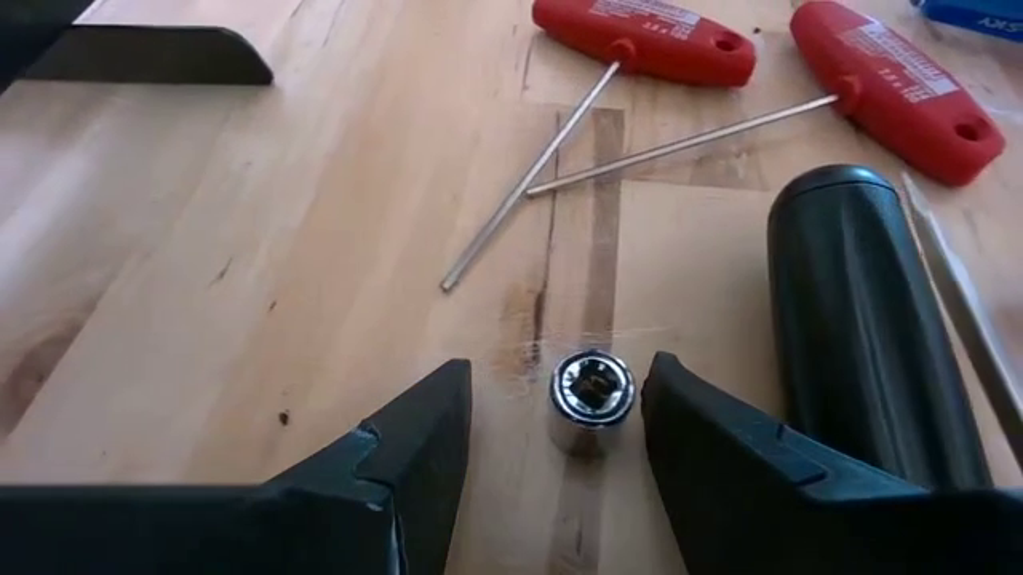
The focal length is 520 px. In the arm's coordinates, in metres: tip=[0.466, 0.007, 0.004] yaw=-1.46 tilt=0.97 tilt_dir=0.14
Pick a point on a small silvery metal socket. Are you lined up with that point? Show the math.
Small silvery metal socket: at (592, 380)
Going straight down, the gripper lands at: (563, 382)
Error right in the image ≈ 0.005 m
Error up in the image ≈ -0.007 m
Image right, in the arm's axes = (cos(yaw), sin(yaw)) = (cos(-1.46), sin(-1.46)) = (0.111, -0.994)
Image up, in the arm's axes = (-sin(yaw), cos(yaw)) = (0.994, 0.111)
Move = error right × image right + error up × image up = 0.005 × (0.111, -0.994) + (-0.007) × (0.994, 0.111) = (-0.006, -0.006) m
Target = tip + move = (0.466, 0.007) + (-0.006, -0.006) = (0.460, 0.001) m
Length of the move = √((-0.006)² + (-0.006)²) = 0.008 m
Lined up (within 0.02 m)? 0.008 < 0.02, so yes
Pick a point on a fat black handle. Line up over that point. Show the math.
Fat black handle: at (871, 380)
Going straight down, the gripper lands at: (563, 382)
Error right in the image ≈ 0.051 m
Error up in the image ≈ -0.010 m
Image right, in the arm's axes = (cos(yaw), sin(yaw)) = (cos(-1.46), sin(-1.46)) = (0.111, -0.994)
Image up, in the arm's axes = (-sin(yaw), cos(yaw)) = (0.994, 0.111)
Move = error right × image right + error up × image up = 0.051 × (0.111, -0.994) + (-0.010) × (0.994, 0.111) = (-0.004, -0.052) m
Target = tip + move = (0.466, 0.007) + (-0.004, -0.052) = (0.462, -0.045) m
Length of the move = √((-0.004)² + (-0.052)²) = 0.052 m
Lined up before moving (within 0.02 m)? 0.052 ≥ 0.02, so no
